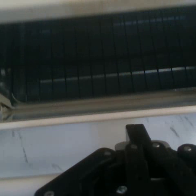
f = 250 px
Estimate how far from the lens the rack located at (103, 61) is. Depth: 0.485 m.
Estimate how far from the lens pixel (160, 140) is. Depth: 0.443 m.
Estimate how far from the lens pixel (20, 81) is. Depth: 0.453 m.
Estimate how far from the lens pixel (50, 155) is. Depth: 0.445 m.
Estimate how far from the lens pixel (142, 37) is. Depth: 0.497 m.
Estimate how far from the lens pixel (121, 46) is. Depth: 0.494 m.
